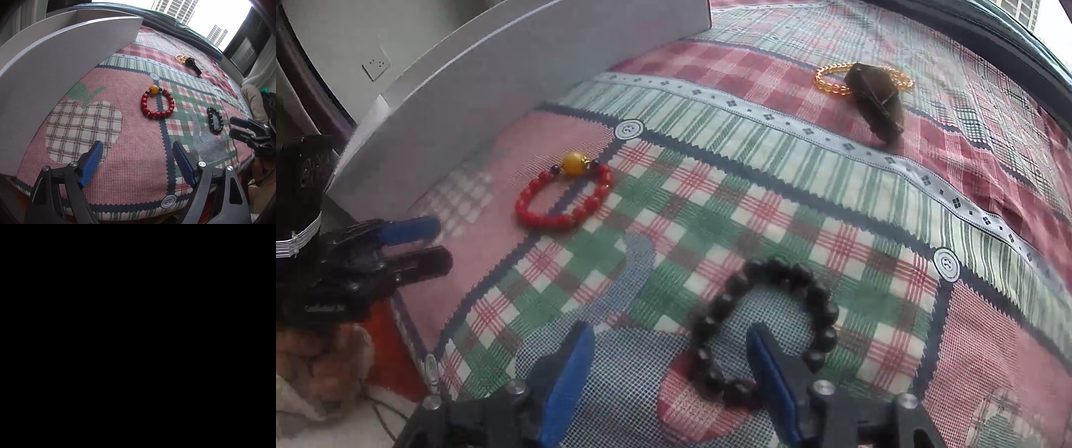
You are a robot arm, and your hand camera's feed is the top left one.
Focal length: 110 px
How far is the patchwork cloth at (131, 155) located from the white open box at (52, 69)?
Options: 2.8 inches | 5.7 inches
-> 5.7 inches
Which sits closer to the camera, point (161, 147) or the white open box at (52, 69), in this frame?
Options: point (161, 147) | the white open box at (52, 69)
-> the white open box at (52, 69)
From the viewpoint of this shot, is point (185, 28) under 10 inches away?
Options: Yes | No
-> No
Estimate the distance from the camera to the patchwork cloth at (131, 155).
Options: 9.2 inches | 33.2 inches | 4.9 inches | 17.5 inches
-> 4.9 inches
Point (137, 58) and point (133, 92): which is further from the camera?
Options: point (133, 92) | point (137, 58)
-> point (137, 58)
